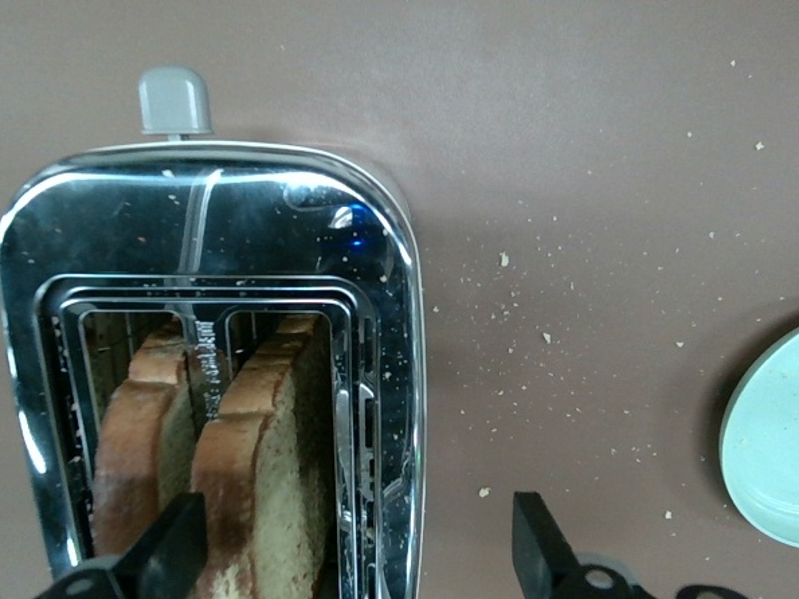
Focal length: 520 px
Laterally, the mint-green plate at pixel (x=770, y=431) lies away from the gripper tips by twenty-nine centimetres right.
Along the tool axis, the mint-green plate at pixel (x=770, y=431) sits beyond the tool tip by twenty-two centimetres.
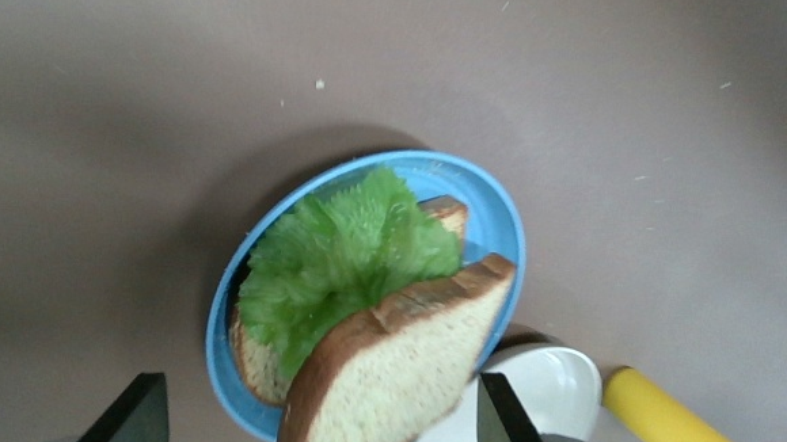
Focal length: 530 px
Laterally, the blue plate at pixel (x=432, y=172) lies away from the gripper tips by five centimetres right.
Along the tool axis, the blue plate at pixel (x=432, y=172) sits beyond the tool tip by fourteen centimetres.
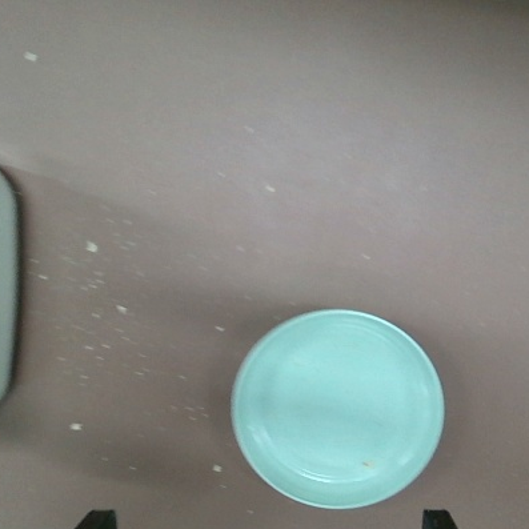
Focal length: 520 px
Laterally, the mint-green plate at pixel (x=340, y=405) lies away from the gripper tips by five centimetres right.
Along the tool axis, the mint-green plate at pixel (x=340, y=405) sits beyond the tool tip by thirty-four centimetres.
